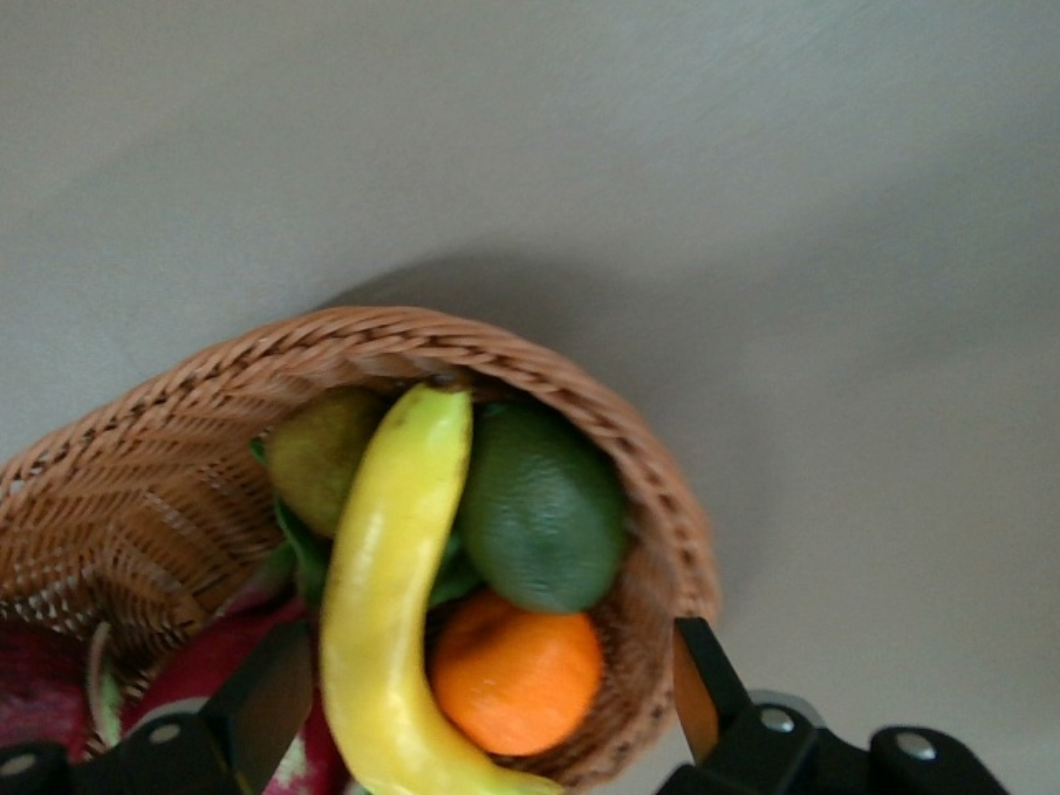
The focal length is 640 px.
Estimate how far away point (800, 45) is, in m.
0.240
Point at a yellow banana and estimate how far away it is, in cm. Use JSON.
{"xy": [399, 746], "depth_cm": 23.2}
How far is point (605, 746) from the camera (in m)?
0.270
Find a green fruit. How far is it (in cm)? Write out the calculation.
Position in the image: (542, 504)
Edge pixels: (464, 492), (624, 524)
Apparent size = √((624 - 464)² + (524 - 492)²) = 163 px
Real size ≈ 6.0 cm
Distance from the camera = focal length × real size / apparent size = 640 × 6.0 / 163 = 23.6 cm
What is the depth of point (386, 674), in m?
0.228
